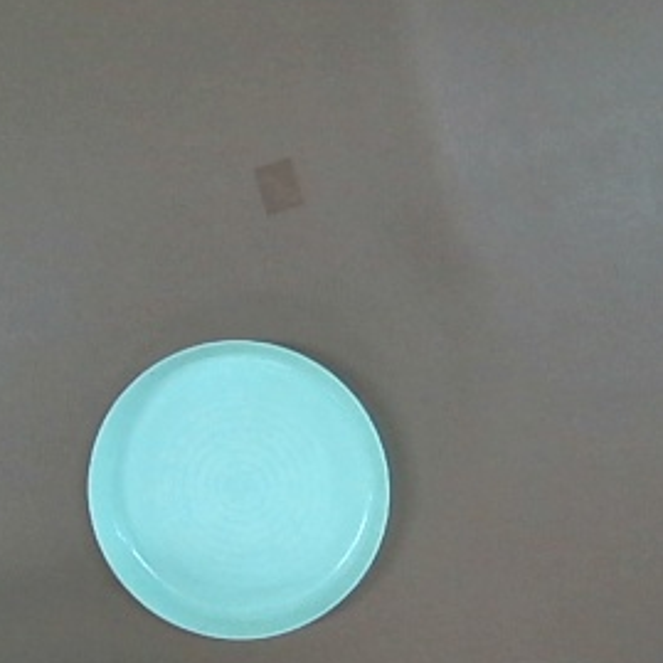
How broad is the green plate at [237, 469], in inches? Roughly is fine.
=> 7 in
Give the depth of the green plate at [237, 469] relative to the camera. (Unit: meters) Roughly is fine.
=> 0.60 m
